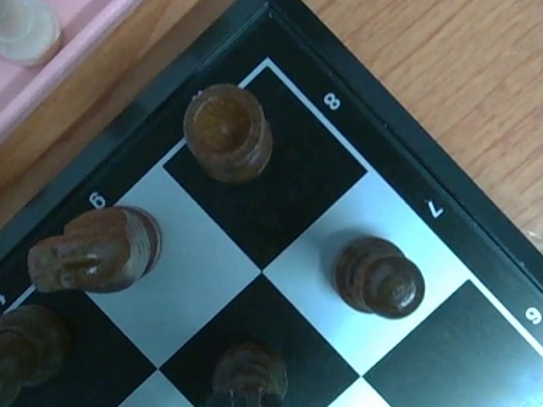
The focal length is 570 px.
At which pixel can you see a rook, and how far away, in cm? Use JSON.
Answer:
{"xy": [228, 134], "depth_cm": 9.2}

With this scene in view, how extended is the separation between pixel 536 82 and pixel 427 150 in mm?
38

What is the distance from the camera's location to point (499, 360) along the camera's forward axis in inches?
4.80

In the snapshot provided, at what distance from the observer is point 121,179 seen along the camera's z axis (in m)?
0.122

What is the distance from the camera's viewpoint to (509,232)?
0.123 m

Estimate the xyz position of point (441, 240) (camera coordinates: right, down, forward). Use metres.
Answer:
(0.036, 0.008, 0.122)

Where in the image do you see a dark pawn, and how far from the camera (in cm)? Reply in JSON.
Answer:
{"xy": [249, 370], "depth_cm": 11.4}

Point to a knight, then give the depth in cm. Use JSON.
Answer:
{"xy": [98, 253], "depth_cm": 8.5}

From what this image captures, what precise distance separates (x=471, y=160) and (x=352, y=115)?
0.036 m

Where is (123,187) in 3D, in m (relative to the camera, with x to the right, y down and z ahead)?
(-0.032, -0.003, 0.122)

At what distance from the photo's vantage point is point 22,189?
0.454ft

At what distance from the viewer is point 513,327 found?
0.400 feet

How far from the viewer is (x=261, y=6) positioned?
123mm

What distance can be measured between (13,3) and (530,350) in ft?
0.432

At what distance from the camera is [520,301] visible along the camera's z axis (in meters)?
0.122

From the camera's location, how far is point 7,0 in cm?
11.1
